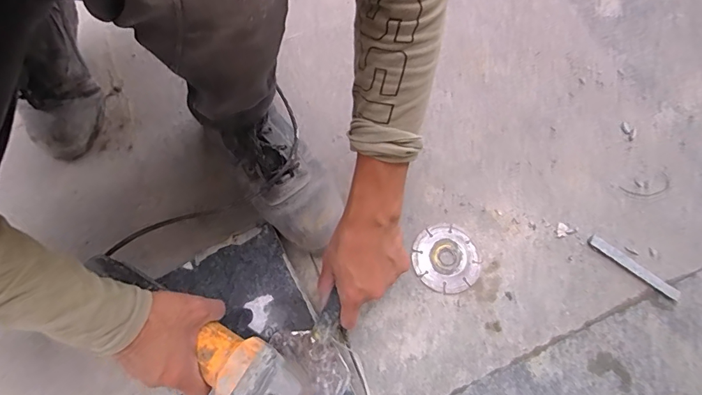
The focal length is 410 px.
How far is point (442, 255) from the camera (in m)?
0.587
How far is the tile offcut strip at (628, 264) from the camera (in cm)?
59.2
